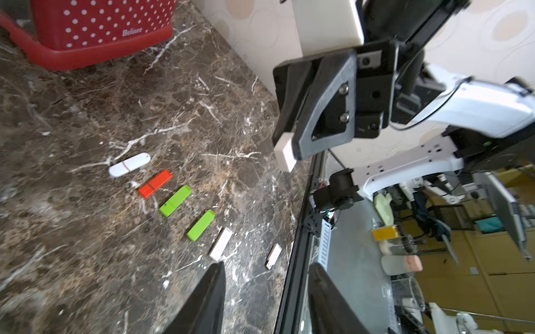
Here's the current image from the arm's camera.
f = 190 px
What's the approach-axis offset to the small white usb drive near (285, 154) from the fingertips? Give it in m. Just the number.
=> 0.041
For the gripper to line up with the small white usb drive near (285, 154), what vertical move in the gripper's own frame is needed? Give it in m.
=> 0.044 up
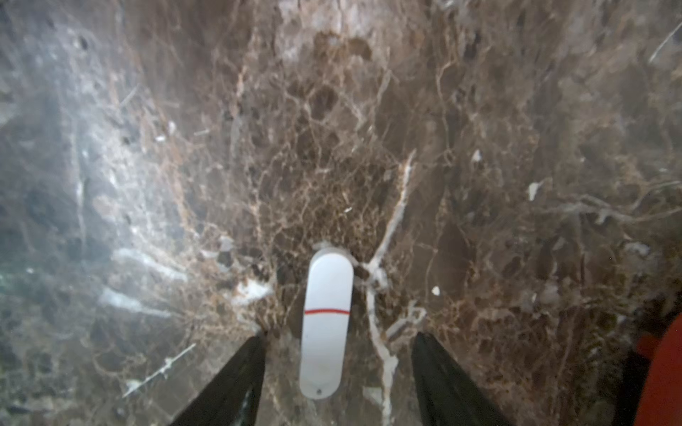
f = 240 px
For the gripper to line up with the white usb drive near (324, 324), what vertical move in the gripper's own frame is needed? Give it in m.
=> 0.012 up
